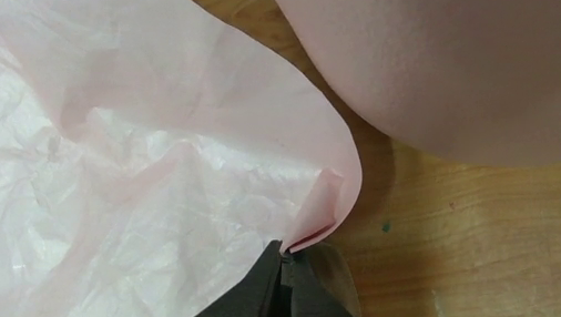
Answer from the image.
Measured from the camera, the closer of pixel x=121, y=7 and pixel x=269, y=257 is pixel x=269, y=257.
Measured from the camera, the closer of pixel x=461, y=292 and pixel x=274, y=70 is pixel x=461, y=292.
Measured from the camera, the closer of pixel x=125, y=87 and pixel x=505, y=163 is pixel x=505, y=163.
